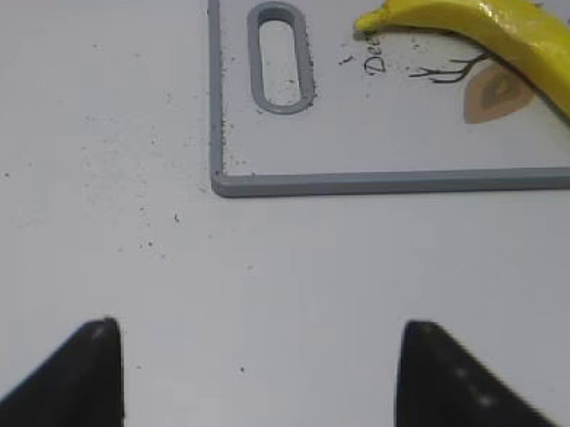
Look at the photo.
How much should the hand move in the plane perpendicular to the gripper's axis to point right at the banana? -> 14.5 centimeters right and 1.7 centimeters up
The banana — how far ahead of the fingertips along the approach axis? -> approx. 37.2 centimeters
